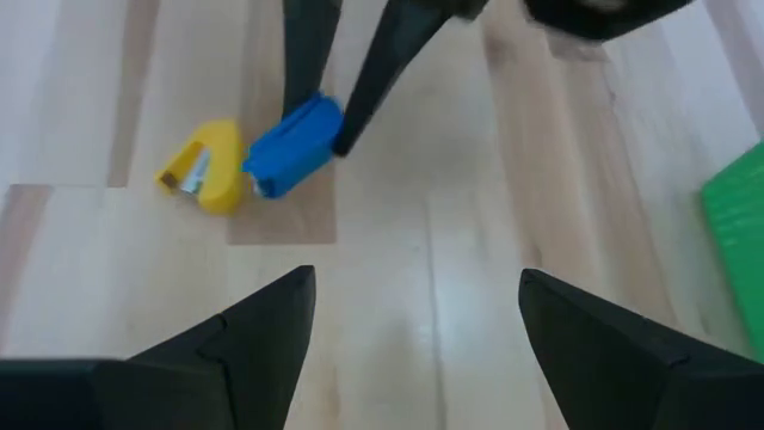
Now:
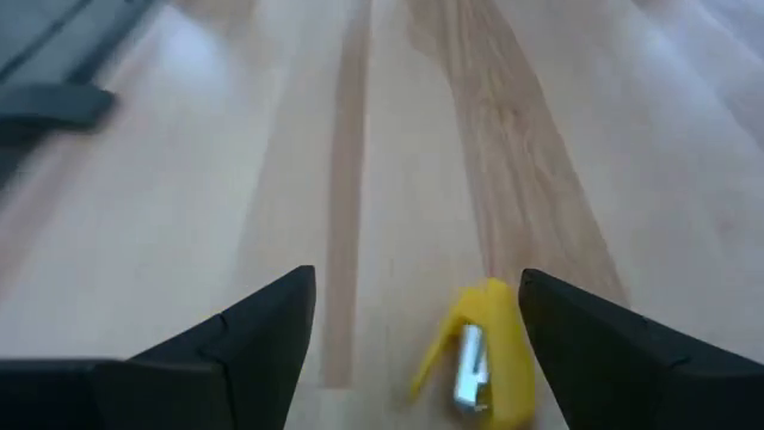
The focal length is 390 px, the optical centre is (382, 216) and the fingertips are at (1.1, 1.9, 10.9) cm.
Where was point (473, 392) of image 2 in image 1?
[194, 186]
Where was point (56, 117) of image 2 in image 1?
out of view
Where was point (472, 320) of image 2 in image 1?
[205, 145]
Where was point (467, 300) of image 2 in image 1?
[204, 130]
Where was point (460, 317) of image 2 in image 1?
[197, 141]
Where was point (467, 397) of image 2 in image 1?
[191, 189]
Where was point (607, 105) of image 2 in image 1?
out of view
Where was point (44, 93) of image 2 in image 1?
out of view
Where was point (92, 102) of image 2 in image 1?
out of view
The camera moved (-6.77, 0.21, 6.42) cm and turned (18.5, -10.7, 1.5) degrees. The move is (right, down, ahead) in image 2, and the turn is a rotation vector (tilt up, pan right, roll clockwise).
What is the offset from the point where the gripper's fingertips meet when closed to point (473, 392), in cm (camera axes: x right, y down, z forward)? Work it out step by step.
Same point in image 1: (194, 186)
Lens distortion: small
Without the rotation = (194, 186) rotated by (-18.5, 10.7, -1.5) degrees = (275, 316)
Parallax in x = 275 - 473 = -198 px
Pixels from centre = 275 - 382 = -107 px
Depth = (focal length * move right - pixels from centre * move ahead) / parallax = (390 * (-6.77) - (-107) * 6.42) / (-198) = (-2640.3 - (-686.94)) / (-198) = -1953.36 / (-198) = 9.9 cm
Right of the camera = (x - centre x) * depth / focal length = (473 - 382) * 9.9 / 390 = 2.3 cm
Down from the camera = (y - centre y) * depth / focal length = (392 - 216) * 9.9 / 390 = 4.5 cm
Offset = (right, down, depth) - fingertips = (2.3, 4.5, 9.9) - (1.1, 1.9, 10.9) = (1.2, 2.6, -1.0) cm
Would the fingertips close on that exact spot? no
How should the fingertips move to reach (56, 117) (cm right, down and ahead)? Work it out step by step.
Same point in image 1: out of view, so can't triangulate
Depth by eye ≈ 17.6 cm
Right of the camera ≈ -14.9 cm
Down from the camera ≈ -4.5 cm
Offset = (right, down, depth) - fingertips = (-14.9, -4.5, 17.6) - (1.1, 1.9, 10.9) = (-16.0, -6.4, 6.7) cm
Would the fingertips close on that exact spot? no
